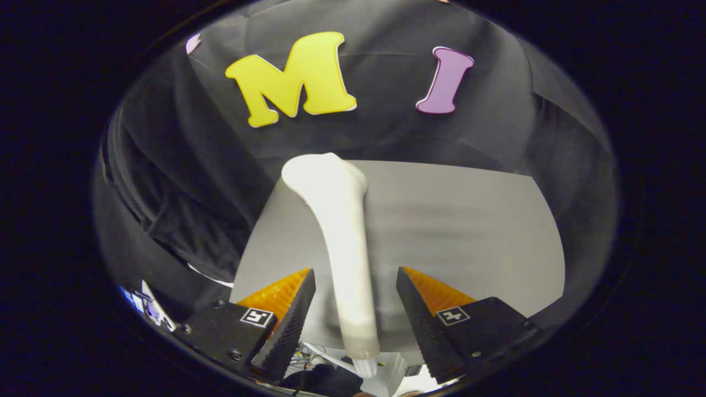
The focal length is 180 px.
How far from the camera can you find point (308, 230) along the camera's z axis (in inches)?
9.09

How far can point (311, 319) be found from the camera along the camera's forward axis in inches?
6.10

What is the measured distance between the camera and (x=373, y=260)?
0.199 meters

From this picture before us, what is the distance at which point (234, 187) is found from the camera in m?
0.186

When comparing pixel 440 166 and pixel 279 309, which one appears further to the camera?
pixel 440 166

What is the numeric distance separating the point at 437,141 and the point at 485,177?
39.1 cm

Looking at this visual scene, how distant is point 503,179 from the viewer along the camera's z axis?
0.880ft

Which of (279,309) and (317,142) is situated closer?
(279,309)

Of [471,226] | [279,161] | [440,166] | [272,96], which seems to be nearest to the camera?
[471,226]

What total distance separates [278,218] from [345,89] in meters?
0.435

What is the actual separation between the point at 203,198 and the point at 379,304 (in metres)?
0.239

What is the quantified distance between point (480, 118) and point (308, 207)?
2.128ft

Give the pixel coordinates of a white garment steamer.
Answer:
(342, 237)

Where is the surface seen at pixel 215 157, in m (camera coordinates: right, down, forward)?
(-0.156, -0.061, 0.145)

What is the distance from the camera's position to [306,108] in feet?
1.493

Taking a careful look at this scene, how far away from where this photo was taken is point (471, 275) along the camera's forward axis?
6.69 inches

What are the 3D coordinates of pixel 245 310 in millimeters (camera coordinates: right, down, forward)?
(-58, 62, 64)

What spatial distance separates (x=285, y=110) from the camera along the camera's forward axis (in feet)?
1.489
